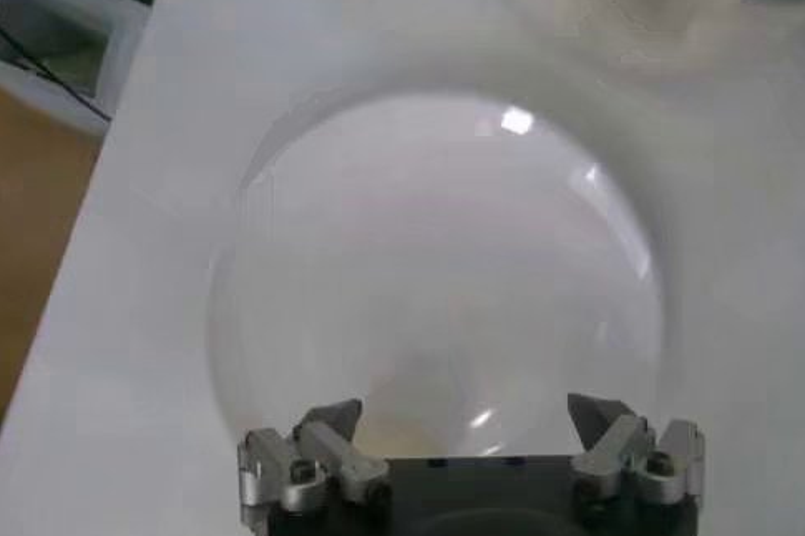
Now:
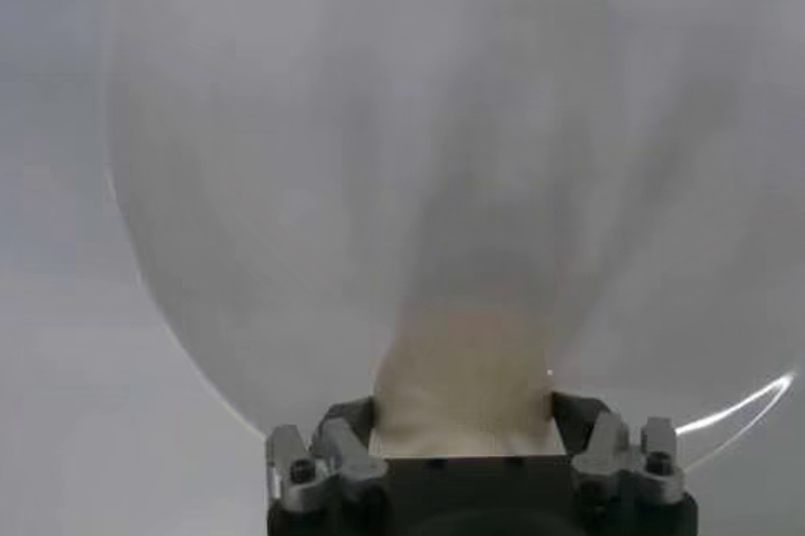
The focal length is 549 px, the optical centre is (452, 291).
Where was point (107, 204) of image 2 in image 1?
[185, 313]
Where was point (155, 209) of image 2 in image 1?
[219, 326]
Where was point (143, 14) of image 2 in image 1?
[245, 222]
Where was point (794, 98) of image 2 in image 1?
[599, 332]
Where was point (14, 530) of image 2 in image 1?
[51, 514]
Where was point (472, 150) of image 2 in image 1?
[413, 325]
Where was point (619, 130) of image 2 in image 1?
[500, 330]
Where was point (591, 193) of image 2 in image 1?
[478, 363]
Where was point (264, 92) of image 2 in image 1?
[300, 271]
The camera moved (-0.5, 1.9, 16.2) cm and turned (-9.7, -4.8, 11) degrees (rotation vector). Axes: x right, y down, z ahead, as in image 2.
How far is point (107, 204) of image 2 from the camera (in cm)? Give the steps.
In image 1: (185, 313)
Lens distortion: small
Corrected for the turn = (185, 313) rotated by (9.7, 4.8, -11) degrees = (240, 266)
Parallax in x = 240 - 107 = 133 px
Pixels from centre = 240 - 452 = -212 px
Depth = (focal length * move right - pixels from centre * move ahead) / parallax = (549 * (-0.5) - (-212) * 16.2) / 133 = (-274.5 - (-3434.4)) / 133 = 3159.9 / 133 = 23.8 cm
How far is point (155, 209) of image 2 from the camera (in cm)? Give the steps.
In image 1: (219, 326)
Lens distortion: small
Corrected for the turn = (219, 326) rotated by (9.7, 4.8, -11) degrees = (274, 272)
Parallax in x = 274 - 155 = 119 px
Pixels from centre = 274 - 452 = -178 px
Depth = (focal length * move right - pixels from centre * move ahead) / parallax = (549 * (-0.5) - (-178) * 16.2) / 119 = (-274.5 - (-2883.6)) / 119 = 2609.1 / 119 = 21.9 cm
